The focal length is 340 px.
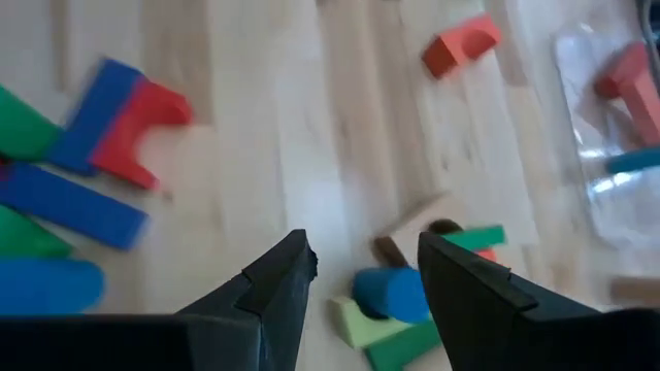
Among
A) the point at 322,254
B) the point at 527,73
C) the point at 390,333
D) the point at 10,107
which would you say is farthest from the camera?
the point at 527,73

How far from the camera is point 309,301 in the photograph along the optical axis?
0.234m

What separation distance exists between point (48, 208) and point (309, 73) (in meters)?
0.193

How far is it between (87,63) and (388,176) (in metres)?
0.228

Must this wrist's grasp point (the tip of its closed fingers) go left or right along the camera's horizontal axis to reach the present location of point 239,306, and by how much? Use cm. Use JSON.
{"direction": "left", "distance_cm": 2.8}

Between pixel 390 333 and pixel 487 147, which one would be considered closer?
pixel 390 333

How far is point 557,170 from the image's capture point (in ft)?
1.038

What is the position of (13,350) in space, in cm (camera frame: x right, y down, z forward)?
(-3.4, 1.8, 3.6)

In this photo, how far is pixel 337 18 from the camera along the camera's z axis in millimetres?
285

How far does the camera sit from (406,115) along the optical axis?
28.4 centimetres

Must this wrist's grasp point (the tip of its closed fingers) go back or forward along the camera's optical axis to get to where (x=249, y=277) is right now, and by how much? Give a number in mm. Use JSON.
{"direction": "back", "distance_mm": 37}

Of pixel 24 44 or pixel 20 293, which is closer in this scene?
pixel 20 293

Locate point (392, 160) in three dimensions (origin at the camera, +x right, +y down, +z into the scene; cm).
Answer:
(4.5, -2.1, 27.3)

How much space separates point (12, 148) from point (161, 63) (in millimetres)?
103

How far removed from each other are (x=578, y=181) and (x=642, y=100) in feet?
0.332

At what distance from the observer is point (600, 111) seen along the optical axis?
0.347 metres

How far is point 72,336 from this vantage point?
0.116 feet

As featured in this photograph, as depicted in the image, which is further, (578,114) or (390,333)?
(578,114)

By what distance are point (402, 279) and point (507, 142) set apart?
0.626 ft

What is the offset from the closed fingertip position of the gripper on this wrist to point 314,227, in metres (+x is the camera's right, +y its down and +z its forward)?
(-0.027, 0.011, 0.136)

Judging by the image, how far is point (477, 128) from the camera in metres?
0.302

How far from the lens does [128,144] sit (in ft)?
0.652

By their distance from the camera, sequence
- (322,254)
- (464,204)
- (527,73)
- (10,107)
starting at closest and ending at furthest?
(10,107), (322,254), (464,204), (527,73)

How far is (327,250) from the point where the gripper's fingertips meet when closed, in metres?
0.139

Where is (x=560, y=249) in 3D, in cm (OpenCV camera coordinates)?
(20.1, 5.7, 29.9)

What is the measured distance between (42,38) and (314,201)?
0.211 metres

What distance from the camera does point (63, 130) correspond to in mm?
202
